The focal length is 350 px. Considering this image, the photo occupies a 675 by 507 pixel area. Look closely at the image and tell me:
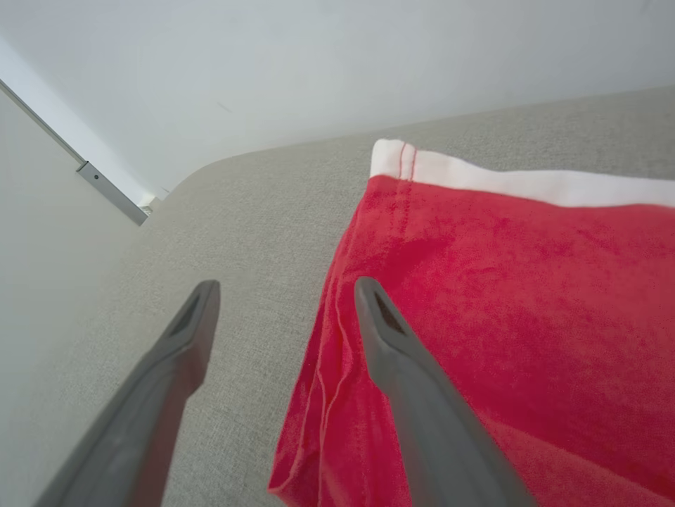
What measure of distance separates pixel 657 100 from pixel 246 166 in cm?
40.0

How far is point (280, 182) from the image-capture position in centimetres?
37.9

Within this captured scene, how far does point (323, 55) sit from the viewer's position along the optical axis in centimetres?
49.4

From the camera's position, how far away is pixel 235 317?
255 millimetres

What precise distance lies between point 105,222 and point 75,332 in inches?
24.92

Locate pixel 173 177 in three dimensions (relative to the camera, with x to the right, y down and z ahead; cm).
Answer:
(-43.9, -20.5, 88.8)

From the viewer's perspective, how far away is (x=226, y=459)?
0.185 metres

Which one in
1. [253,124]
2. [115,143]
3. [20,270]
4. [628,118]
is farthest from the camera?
[115,143]

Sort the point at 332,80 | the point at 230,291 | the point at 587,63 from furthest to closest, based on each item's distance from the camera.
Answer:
1. the point at 332,80
2. the point at 587,63
3. the point at 230,291

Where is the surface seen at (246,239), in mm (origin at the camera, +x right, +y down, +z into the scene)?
(-88, -13, 325)

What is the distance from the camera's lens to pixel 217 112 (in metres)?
0.653

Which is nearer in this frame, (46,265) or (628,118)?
(628,118)

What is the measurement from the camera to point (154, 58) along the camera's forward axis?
2.005 ft

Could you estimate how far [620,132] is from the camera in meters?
0.218

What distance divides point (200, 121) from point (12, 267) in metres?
0.591

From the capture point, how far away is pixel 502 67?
426mm

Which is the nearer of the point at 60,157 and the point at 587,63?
the point at 587,63

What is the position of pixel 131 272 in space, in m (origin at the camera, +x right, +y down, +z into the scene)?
(-0.277, 0.024, 0.431)

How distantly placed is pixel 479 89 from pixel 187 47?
0.459 metres

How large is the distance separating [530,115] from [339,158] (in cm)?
16.1

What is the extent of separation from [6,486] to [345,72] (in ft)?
2.021

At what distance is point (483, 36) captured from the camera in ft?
1.346

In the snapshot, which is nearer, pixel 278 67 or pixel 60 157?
pixel 278 67
